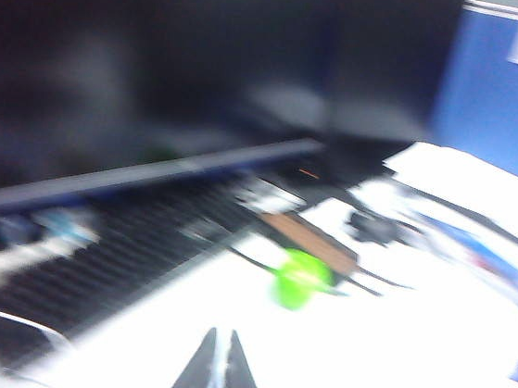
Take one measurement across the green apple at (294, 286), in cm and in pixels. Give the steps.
Physical size ≈ 8.6 cm
Endpoints: (280, 305), (317, 258)
Apparent size = √((317 − 280)² + (305 − 258)²) = 60 px
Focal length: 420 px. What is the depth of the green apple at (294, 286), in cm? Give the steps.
Depth = focal length × physical size ÷ apparent size = 420 × 8.6 ÷ 60 = 60.2 cm
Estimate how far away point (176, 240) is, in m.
0.66
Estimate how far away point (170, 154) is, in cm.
64.5
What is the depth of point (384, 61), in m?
0.85
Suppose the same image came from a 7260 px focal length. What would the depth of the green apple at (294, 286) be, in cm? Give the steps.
Depth = focal length × physical size ÷ apparent size = 7260 × 8.6 ÷ 60 = 1040.6 cm
